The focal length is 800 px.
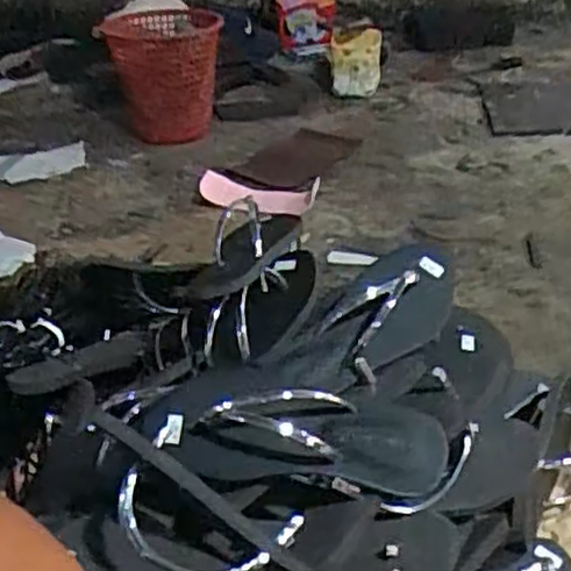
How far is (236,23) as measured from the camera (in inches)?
81.27

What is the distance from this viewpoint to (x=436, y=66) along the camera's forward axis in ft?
6.846

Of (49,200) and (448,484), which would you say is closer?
(448,484)

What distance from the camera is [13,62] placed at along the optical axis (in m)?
2.198

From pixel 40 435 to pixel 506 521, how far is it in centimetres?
49.7

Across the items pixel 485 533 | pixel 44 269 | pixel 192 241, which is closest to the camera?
pixel 485 533

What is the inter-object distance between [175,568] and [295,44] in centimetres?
163.1

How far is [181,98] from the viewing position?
1786 mm

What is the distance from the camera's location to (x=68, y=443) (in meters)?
0.871

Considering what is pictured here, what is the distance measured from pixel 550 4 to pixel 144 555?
254.6 centimetres

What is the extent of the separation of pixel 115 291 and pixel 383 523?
535mm

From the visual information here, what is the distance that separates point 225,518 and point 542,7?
2554 millimetres

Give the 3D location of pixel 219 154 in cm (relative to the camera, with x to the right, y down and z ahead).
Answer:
(-15.5, -30.5, 187.4)

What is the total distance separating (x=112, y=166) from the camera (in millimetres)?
1634

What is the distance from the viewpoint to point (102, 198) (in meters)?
1.543

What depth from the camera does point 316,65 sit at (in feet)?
6.638

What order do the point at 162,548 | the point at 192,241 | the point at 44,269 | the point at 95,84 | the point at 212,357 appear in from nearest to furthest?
the point at 162,548
the point at 212,357
the point at 44,269
the point at 192,241
the point at 95,84

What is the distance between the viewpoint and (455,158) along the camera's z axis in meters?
1.685

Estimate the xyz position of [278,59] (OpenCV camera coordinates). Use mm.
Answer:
(-18, -559, 2007)

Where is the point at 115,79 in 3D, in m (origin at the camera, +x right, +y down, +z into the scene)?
(-0.418, -0.506, 1.977)

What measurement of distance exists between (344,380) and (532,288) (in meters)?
0.567

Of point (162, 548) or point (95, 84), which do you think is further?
point (95, 84)

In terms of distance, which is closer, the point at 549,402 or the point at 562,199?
the point at 549,402
